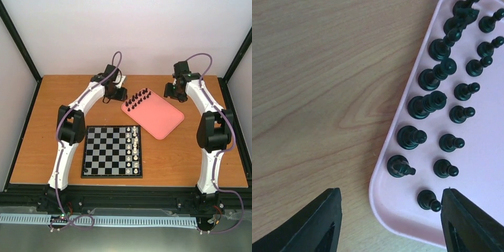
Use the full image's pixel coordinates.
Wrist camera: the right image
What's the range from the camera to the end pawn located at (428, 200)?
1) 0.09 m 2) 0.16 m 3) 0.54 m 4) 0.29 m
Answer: 2)
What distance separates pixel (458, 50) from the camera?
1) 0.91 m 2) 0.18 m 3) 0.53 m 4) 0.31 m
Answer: 2)
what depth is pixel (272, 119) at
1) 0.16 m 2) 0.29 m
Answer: 1)
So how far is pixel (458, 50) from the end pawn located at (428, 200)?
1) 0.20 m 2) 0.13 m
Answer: 2)
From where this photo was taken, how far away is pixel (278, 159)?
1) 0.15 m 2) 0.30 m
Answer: 1)
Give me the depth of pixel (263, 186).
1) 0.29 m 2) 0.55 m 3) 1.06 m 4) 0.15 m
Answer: 4)
